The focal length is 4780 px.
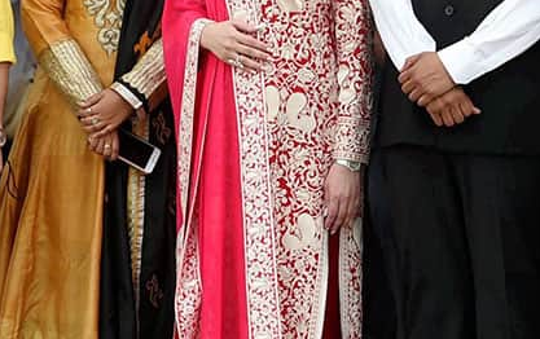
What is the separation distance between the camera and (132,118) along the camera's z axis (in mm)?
13041

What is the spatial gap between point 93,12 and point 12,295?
81 centimetres

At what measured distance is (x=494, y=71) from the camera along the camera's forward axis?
12.4 meters

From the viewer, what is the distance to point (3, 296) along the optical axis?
1306 cm

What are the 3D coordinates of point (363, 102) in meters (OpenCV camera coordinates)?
(0.25, -0.18, 12.70)

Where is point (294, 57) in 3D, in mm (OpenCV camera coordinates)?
(65, -297, 12662)

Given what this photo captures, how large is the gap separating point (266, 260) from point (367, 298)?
495 centimetres

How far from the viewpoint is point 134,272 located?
13040mm

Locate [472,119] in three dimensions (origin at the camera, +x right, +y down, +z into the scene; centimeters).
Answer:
(52, -13, 1237)

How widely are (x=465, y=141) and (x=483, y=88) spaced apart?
0.15m

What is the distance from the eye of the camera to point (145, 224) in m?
13.0

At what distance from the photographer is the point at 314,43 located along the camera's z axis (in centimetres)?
1272

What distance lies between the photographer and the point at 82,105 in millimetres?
12879

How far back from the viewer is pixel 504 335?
40.7 feet

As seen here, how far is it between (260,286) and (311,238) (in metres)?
0.21

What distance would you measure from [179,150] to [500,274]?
39.5 inches

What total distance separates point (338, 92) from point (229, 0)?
0.38 m

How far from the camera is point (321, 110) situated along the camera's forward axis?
12.7 meters
